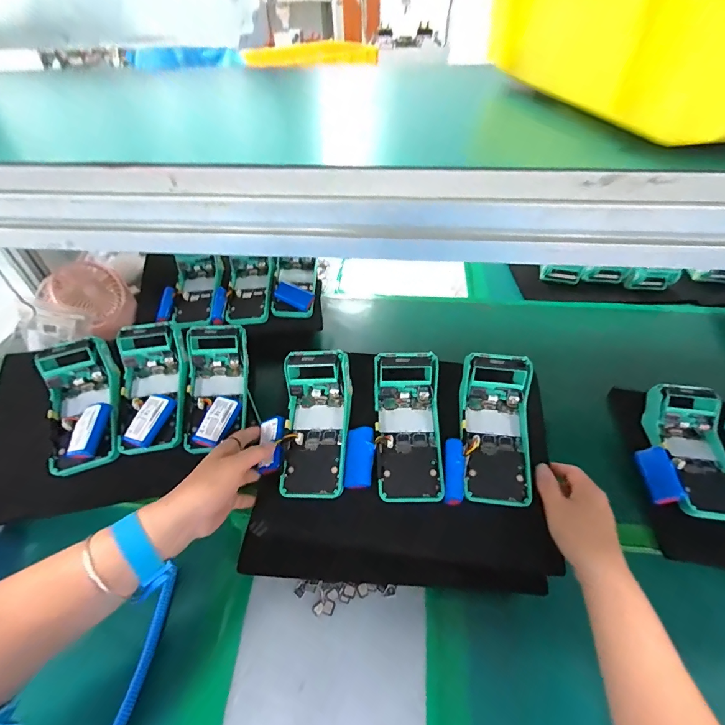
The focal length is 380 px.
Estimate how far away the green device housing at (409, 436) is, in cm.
45.3
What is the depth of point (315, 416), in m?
0.436
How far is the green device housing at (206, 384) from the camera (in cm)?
51.2
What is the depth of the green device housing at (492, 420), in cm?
44.8
